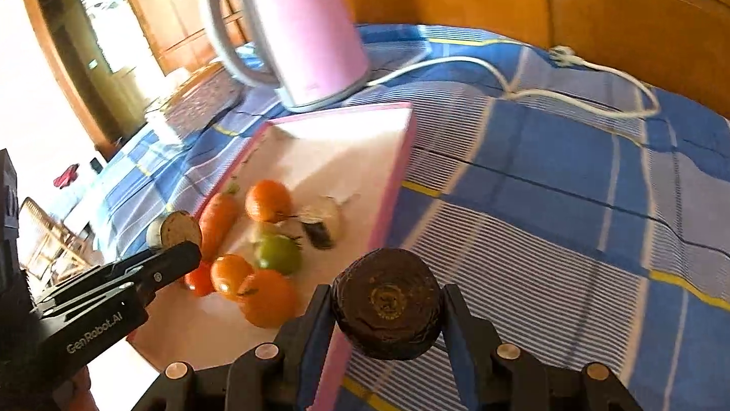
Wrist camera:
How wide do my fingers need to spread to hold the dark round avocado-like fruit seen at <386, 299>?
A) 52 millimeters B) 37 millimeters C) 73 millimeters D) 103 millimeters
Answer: B)
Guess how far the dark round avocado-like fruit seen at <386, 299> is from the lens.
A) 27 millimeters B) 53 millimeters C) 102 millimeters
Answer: C)
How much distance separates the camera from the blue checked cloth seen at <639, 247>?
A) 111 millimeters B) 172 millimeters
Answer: B)
